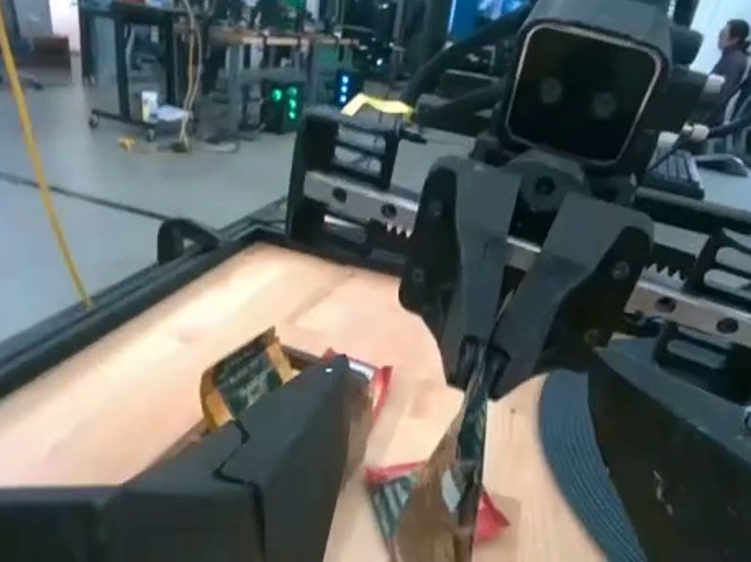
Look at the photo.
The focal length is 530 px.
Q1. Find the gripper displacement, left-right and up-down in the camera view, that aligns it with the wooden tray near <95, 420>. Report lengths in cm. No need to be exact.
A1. left 22; down 16

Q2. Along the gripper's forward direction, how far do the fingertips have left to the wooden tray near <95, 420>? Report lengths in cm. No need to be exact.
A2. 20

